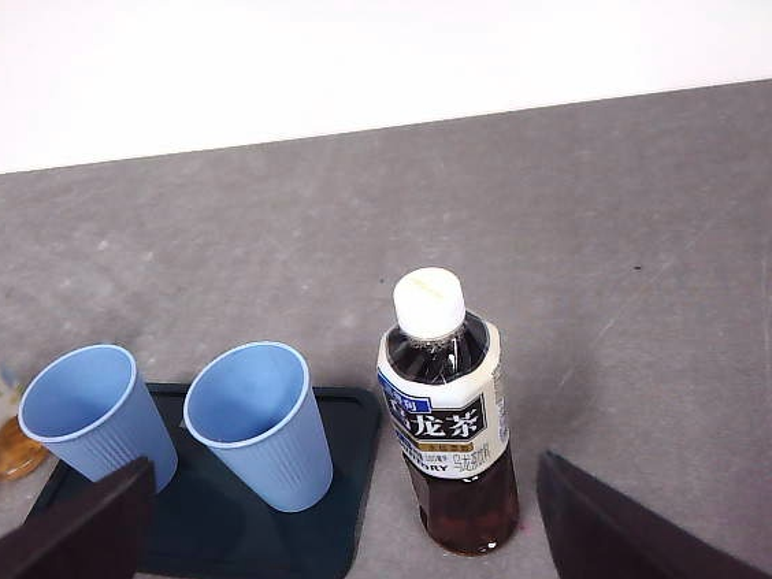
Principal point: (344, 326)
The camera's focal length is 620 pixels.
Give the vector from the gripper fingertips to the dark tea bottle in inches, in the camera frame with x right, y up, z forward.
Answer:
[1.6, 0.5, 6.2]
